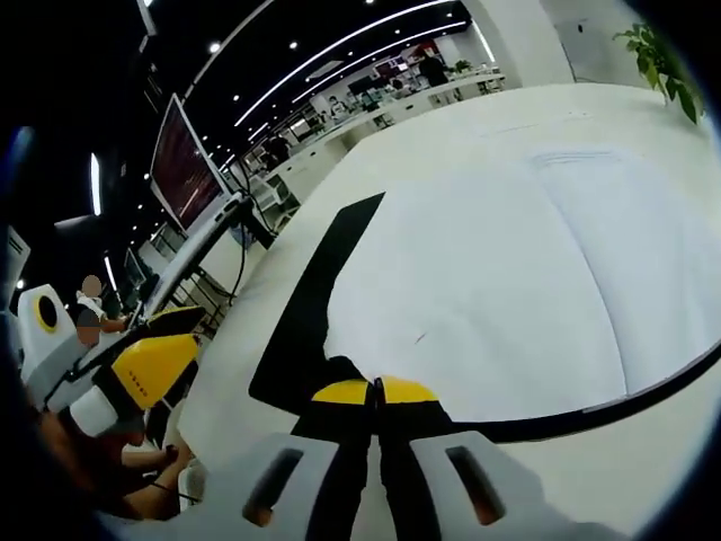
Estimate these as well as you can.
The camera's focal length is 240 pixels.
### I need to know if the page at column 473, row 294 is closer than 10 in to the camera. Yes or no?
yes

### So how far is pixel column 392, row 281 from the page at column 473, row 294?
2.9 in

### What depth does the camera see pixel column 392, row 281 at?
7.9 in

### Say which is more distant from the camera: pixel column 334, row 267 or pixel column 456, row 301.
pixel column 334, row 267

### quick q: pixel column 553, row 152 under 3.7 in from the cam? Yes or no?
no

### Okay, pixel column 534, row 232 versus pixel column 213, row 206: which one's closer to the camera?
pixel column 534, row 232

### Pixel column 536, row 142 — depth?
9.8 in

